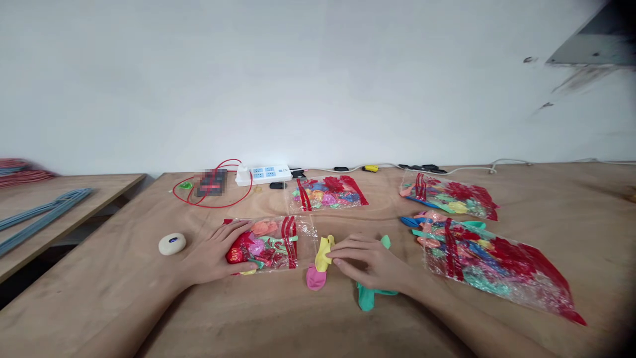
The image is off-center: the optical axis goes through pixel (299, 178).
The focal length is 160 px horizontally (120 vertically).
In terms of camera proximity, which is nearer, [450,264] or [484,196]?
[450,264]

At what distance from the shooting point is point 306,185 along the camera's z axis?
0.499 m

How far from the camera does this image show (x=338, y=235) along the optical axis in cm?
39.5

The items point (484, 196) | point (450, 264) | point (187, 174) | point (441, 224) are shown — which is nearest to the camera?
point (450, 264)

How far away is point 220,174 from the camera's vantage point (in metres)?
0.621

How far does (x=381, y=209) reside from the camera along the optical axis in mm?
465

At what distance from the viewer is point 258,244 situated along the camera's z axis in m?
0.332

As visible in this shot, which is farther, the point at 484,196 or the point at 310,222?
the point at 484,196

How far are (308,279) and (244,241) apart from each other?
16.0 centimetres

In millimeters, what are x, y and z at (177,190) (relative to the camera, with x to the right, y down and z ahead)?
(-419, 54, 541)

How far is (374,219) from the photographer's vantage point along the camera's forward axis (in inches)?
17.18

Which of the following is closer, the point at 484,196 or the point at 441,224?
the point at 441,224

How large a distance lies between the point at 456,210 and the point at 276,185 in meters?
0.540

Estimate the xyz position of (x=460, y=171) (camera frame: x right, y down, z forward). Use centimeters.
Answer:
(66.4, -3.6, 65.2)

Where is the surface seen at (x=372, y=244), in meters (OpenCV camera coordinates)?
(0.129, 0.156, 0.280)

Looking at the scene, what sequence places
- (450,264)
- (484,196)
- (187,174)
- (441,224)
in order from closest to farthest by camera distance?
(450,264) → (441,224) → (484,196) → (187,174)

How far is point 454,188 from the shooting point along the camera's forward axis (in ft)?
1.606

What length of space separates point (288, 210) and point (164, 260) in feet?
0.988

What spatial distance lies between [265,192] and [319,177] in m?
0.191

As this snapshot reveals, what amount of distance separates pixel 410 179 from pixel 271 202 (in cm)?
49.0

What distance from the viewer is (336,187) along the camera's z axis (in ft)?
1.573

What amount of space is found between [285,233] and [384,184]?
0.433 m

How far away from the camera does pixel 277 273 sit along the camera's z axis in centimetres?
31.5
